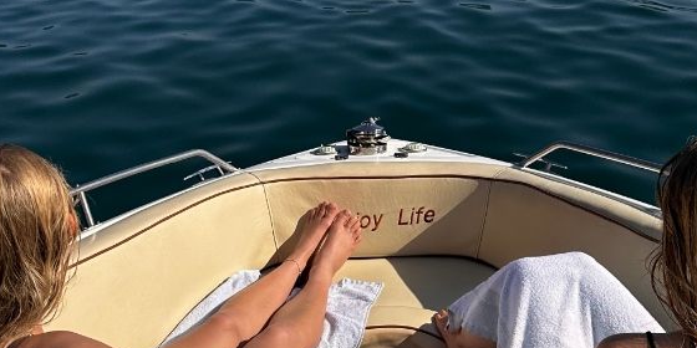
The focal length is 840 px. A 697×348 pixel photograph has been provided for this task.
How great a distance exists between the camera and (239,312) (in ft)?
8.46

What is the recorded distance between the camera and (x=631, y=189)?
477 cm

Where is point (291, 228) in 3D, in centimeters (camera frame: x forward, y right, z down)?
(343, -23, 22)

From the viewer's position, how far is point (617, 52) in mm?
6563

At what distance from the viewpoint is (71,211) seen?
190 cm

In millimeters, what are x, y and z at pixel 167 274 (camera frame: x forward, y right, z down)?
(3006, -637, 352)

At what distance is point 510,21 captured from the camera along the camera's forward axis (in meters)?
7.36

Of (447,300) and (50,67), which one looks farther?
(50,67)

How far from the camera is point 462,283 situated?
3.34m

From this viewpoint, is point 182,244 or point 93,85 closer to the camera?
point 182,244

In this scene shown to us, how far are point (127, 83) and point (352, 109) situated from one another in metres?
1.77

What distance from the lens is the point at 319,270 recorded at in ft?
9.81

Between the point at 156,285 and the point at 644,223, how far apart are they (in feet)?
5.55

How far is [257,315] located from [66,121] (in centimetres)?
370

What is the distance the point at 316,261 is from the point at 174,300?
20.6 inches

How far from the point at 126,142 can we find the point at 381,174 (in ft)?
8.79

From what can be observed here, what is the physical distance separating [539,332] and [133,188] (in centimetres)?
316

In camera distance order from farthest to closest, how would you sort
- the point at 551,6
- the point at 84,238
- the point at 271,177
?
the point at 551,6 > the point at 271,177 > the point at 84,238

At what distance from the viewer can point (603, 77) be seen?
20.3 feet

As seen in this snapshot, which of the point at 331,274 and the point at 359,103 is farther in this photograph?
the point at 359,103

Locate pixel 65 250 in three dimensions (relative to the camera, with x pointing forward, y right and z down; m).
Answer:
(1.88, -0.62, 0.17)

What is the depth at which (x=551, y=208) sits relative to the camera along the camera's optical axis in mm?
3159

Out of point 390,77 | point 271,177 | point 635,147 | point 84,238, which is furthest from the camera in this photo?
point 390,77
